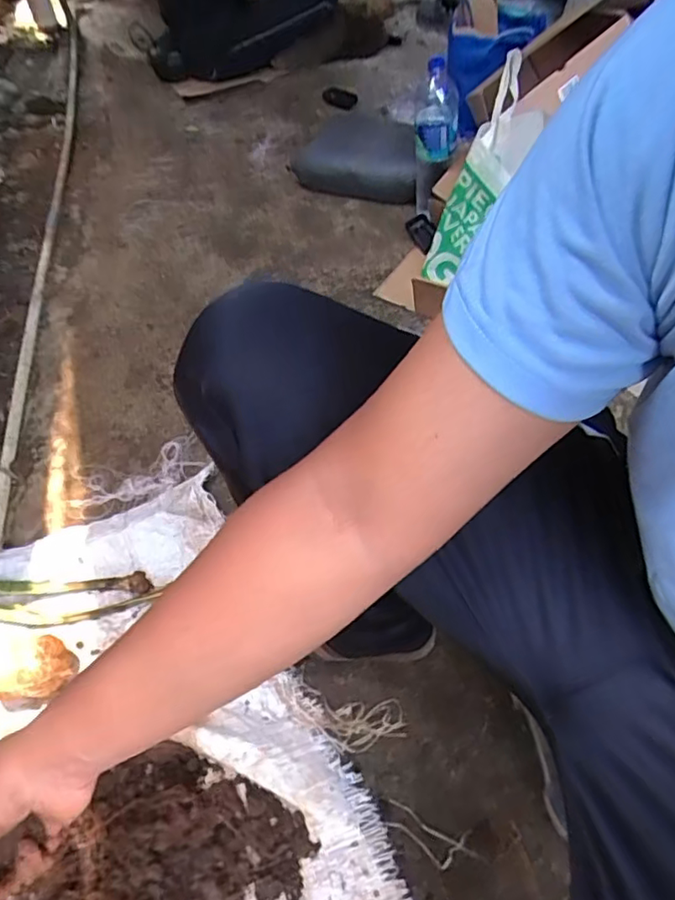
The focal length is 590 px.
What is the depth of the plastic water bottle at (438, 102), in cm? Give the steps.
Endpoints: (436, 55), (436, 163)
Physical size ≈ 20.5 cm
Size in pixels = 163 - 55 = 108 px
Distance = focal length × physical size / size in pixels = 590 × 20.5 / 108 = 112.0 cm
